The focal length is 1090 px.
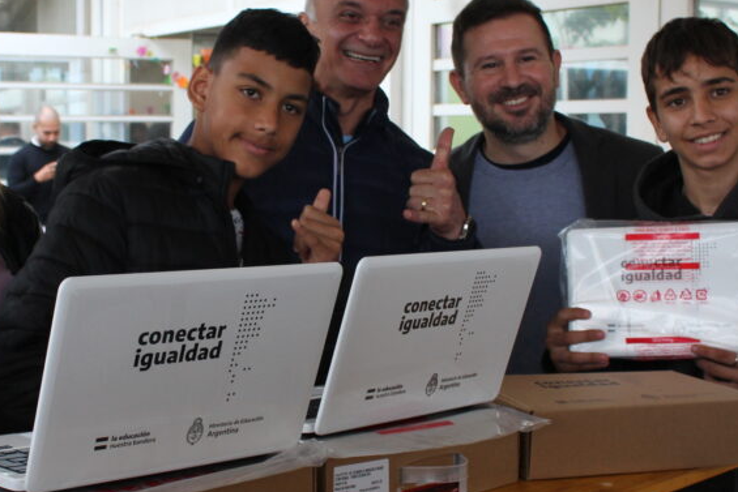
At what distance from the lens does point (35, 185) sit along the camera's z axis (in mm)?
6505

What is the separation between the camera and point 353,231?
2.43 m

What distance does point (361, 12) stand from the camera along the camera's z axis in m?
2.51

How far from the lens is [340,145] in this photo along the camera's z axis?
8.18 feet

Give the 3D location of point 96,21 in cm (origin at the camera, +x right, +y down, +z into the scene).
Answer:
(-222, -183, 872)

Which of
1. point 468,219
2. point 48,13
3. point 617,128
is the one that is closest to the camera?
point 468,219

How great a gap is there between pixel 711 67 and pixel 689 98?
0.07m

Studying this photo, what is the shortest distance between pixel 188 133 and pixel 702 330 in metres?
1.04

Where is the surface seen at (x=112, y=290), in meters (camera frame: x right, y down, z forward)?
(-0.28, 0.05, 1.16)

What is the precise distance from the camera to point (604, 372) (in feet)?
6.75

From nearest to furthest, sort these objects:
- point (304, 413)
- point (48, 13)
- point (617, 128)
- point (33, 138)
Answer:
1. point (304, 413)
2. point (617, 128)
3. point (33, 138)
4. point (48, 13)

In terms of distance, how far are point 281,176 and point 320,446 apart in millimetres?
1036

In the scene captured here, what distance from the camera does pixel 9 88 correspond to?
24.6 feet

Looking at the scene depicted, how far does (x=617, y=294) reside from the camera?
75.3 inches

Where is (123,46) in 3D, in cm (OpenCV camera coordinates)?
(-181, -147, 790)

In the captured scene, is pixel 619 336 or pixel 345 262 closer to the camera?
pixel 619 336

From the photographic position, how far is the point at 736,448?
1.83 meters

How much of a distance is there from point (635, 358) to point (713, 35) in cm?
61

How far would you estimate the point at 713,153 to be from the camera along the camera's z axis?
2025mm

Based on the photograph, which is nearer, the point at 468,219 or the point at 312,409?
the point at 312,409

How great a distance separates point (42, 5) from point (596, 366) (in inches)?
311

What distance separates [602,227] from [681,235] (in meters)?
0.13

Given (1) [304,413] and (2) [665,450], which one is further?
(2) [665,450]
